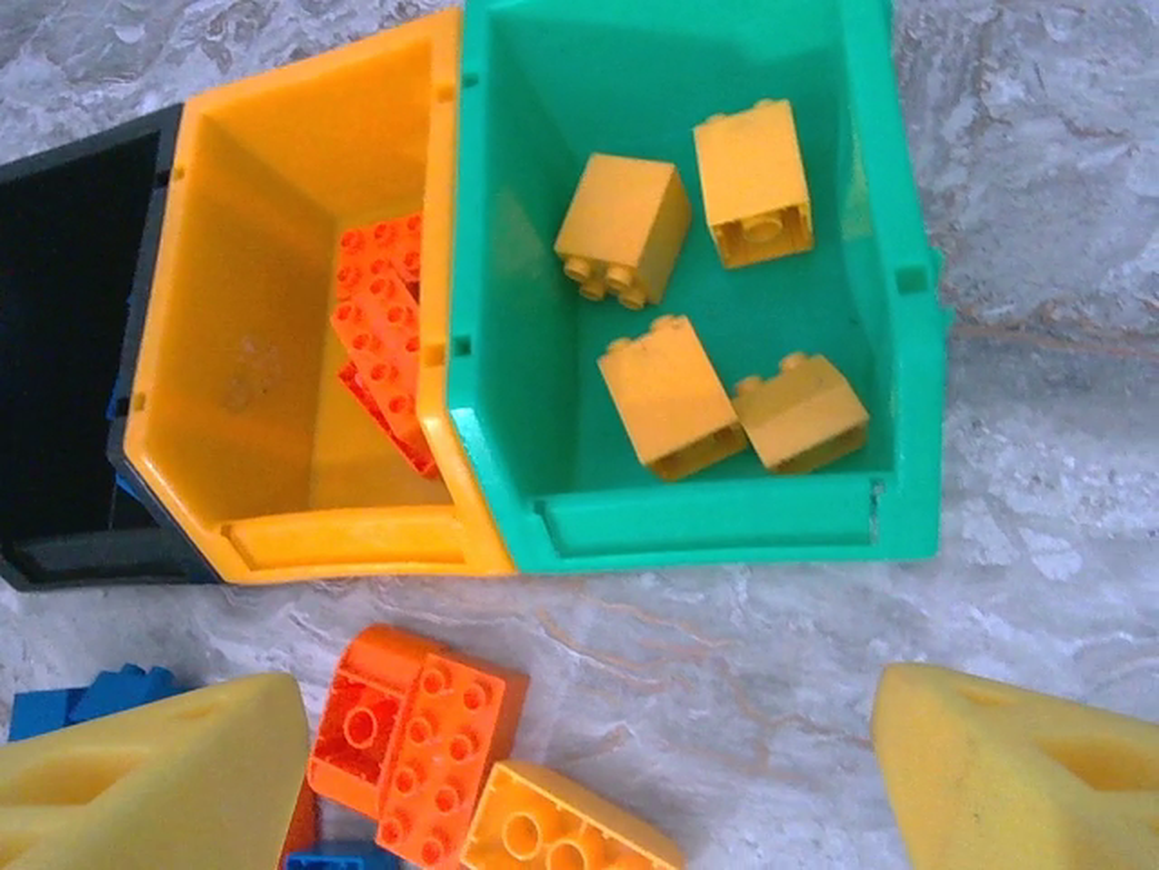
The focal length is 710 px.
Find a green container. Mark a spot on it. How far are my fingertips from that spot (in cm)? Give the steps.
Where the fingertips would meet: pixel (589, 703), depth ≈ 9.3 cm
Green container: pixel (569, 80), depth ≈ 24.4 cm
Ahead = object depth - fingertip depth = 24.4 - 9.3 = 15.1 cm
Right of the fingertips ≈ -0.5 cm
Down from the fingertips ≈ -15.8 cm
Distance = √(ahead² + right² + down²) = √(15.1² + (-0.5)² + (-15.8)²) = 21.9 cm
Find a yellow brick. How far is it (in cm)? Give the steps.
Pixel: (629, 216)
Edge pixels: (597, 299), (650, 160)
Apparent span = √((650 - 597)² + (299 - 160)²) = 149 px
Actual span ≈ 5.1 cm
Depth = focal length · actual span / apparent span = 710 · 5.1 / 149 = 24.3 cm
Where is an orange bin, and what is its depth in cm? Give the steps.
Pixel: (250, 443)
Edge pixels: (278, 69), (325, 576)
Apparent span = √((325 - 278)² + (576 - 69)²) = 509 px
Actual span ≈ 18.2 cm
Depth = focal length · actual span / apparent span = 710 · 18.2 / 509 = 25.4 cm
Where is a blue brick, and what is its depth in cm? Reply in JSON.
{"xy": [38, 711], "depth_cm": 28.3}
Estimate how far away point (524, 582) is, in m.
0.256
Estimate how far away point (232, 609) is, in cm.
30.0
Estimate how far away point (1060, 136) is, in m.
0.227
